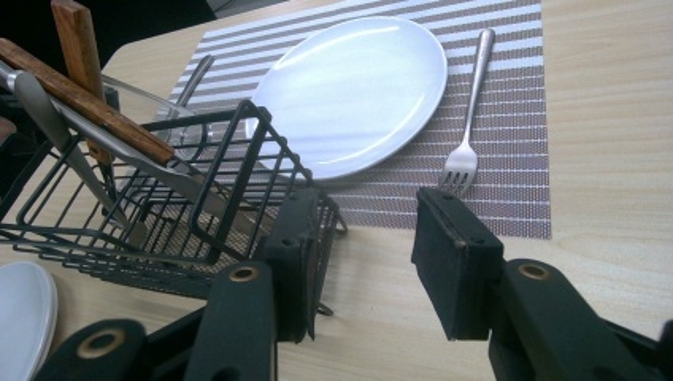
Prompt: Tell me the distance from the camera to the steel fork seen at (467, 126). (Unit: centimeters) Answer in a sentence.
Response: The steel fork seen at (467, 126) has a depth from the camera of 27.1 centimetres.

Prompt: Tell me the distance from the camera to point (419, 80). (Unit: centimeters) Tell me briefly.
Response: Point (419, 80) has a depth from the camera of 31.0 centimetres.

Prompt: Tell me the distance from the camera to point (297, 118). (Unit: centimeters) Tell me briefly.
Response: Point (297, 118) has a depth from the camera of 34.6 centimetres.

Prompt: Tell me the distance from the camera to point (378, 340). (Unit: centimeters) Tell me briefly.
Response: Point (378, 340) has a depth from the camera of 22.3 centimetres.

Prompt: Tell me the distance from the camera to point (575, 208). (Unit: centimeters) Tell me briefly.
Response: Point (575, 208) has a depth from the camera of 21.8 centimetres.

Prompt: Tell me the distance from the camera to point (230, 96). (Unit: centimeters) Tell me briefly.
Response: Point (230, 96) has a depth from the camera of 42.0 centimetres.

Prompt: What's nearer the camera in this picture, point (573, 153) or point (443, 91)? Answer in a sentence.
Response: Checking point (573, 153) against point (443, 91), the one with less depth is point (573, 153).

